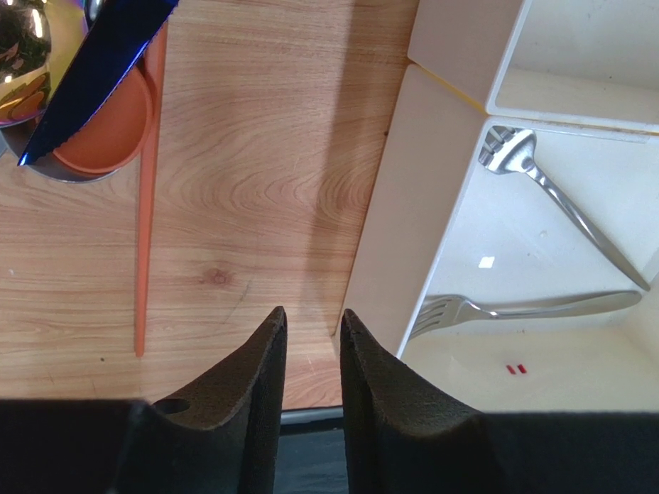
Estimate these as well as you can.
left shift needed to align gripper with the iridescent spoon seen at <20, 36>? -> yes
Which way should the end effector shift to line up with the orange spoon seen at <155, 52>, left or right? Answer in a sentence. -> With respect to the fingers, the orange spoon seen at <155, 52> is located on the left.
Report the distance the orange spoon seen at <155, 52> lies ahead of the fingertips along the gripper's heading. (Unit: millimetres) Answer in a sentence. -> Along the gripper's pointing direction, the orange spoon seen at <155, 52> lies ahead of the fingertips by 88 mm.
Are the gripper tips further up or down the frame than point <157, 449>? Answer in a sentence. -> The gripper tips are further up in the frame.
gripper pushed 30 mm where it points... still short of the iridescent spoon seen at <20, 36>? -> yes
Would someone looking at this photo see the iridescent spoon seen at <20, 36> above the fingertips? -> Yes.
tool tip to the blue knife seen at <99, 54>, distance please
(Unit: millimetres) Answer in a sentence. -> The blue knife seen at <99, 54> is located 114 mm from the end effector's fingertips.
